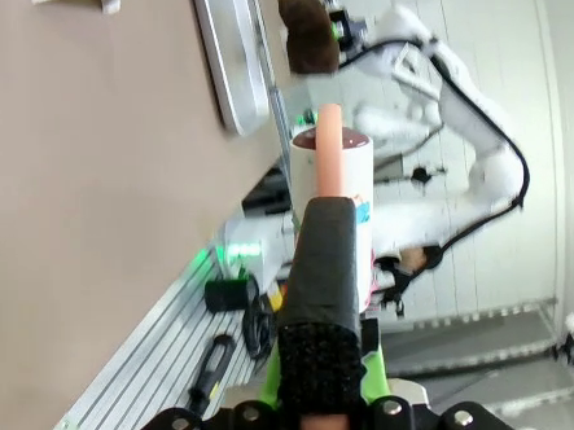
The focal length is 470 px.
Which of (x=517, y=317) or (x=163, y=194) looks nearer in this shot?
(x=163, y=194)

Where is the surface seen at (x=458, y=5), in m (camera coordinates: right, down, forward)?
(1.404, -1.708, 3.410)

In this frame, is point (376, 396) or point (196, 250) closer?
point (376, 396)

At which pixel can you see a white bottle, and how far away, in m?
(337, 163), 0.189 m

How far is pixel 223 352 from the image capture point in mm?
973

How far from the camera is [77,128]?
0.416 meters

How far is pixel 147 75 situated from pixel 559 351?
2.491 feet

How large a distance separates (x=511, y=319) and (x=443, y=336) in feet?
2.322

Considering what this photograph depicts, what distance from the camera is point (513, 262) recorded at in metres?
4.057

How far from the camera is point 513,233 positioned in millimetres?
3973

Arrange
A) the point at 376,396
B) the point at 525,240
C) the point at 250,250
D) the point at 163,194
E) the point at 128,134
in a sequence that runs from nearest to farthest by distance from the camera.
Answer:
the point at 376,396, the point at 128,134, the point at 163,194, the point at 250,250, the point at 525,240

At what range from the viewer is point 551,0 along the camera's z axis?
3026 millimetres

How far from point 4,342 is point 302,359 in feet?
0.952

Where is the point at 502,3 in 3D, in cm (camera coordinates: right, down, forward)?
(177.4, -173.5, 331.3)

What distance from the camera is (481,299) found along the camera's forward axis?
425.8cm

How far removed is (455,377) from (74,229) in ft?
12.924

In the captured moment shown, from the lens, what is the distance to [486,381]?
3.540 meters

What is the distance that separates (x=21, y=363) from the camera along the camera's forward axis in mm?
306
